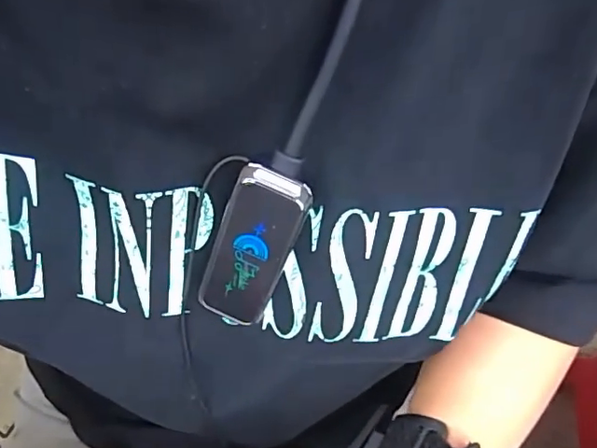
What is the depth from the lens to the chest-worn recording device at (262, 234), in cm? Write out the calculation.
Opposite edges: (281, 173), (222, 317)
True size across the line of sight ≈ 5.9 cm
Size in the image = sqrt((281 - 222)^2 + (317 - 173)^2) = 156 px
Focal length ≈ 550 px
Depth = focal length * true size / size in the image = 550 * 5.9 / 156 = 20.8 cm
